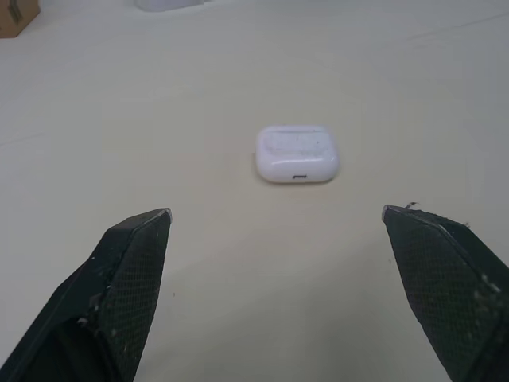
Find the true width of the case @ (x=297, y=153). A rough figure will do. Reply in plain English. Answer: Approximately 52 millimeters.
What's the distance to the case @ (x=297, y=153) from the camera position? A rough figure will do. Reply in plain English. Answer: The case @ (x=297, y=153) sits about 196 millimeters away.
